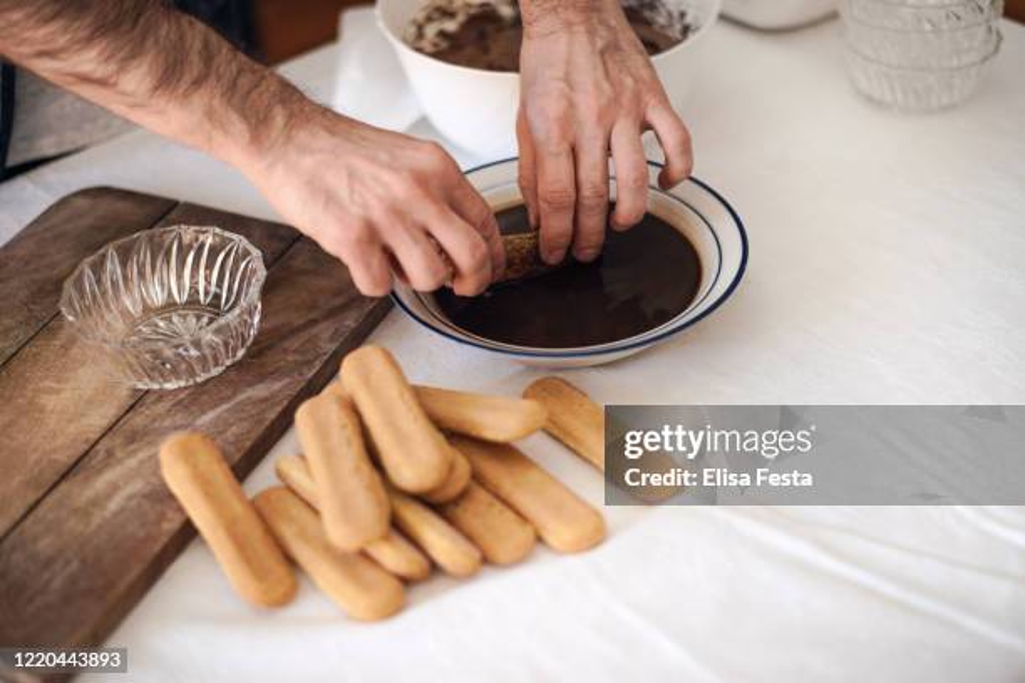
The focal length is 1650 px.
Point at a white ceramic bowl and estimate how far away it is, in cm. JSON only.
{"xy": [667, 206], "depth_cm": 97.9}
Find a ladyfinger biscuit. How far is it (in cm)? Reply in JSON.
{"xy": [226, 519], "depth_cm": 81.7}
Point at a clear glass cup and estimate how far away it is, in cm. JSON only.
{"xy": [168, 303], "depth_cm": 97.4}
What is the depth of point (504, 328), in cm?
90.9
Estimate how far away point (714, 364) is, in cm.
92.5
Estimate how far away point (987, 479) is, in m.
0.85
